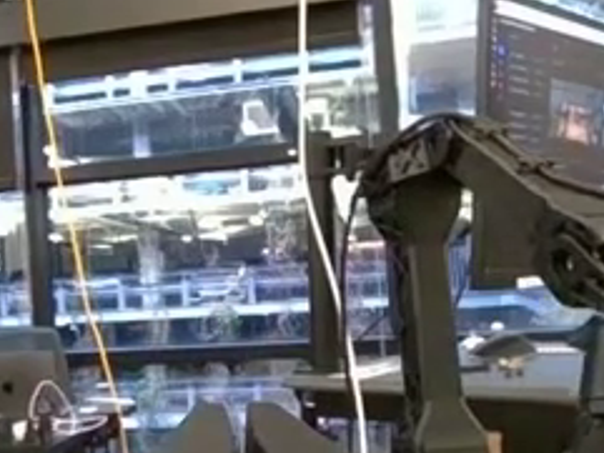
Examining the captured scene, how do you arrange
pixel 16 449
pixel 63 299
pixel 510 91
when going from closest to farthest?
pixel 510 91, pixel 16 449, pixel 63 299

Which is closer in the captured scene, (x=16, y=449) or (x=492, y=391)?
(x=492, y=391)

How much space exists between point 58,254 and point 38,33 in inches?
31.57

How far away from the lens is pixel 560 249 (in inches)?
22.03

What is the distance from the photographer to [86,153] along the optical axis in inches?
115.64

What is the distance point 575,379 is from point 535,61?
40.0 centimetres

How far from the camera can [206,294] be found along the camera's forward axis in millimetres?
2965

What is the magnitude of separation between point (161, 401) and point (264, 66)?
1.272 meters

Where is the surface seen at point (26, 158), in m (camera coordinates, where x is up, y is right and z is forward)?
(0.257, -1.031, 2.937)

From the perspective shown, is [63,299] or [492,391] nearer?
[492,391]

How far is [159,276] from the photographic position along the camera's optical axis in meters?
2.972

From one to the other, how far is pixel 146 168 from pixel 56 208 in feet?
1.248

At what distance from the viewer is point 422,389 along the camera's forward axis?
27.65 inches

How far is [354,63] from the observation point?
2922 mm

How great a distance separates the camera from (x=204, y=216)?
2.971 meters

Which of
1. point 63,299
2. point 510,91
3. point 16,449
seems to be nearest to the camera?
point 510,91

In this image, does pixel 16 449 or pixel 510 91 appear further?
pixel 16 449

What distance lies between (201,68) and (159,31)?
20.7 cm

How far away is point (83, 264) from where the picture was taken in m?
2.963

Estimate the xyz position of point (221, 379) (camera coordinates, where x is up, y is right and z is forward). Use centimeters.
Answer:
(-56.2, -30.0, 295.2)

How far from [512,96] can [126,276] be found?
2.189m

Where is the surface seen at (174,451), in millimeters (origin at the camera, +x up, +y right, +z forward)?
(-24, -14, 84)

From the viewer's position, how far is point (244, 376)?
294.6cm
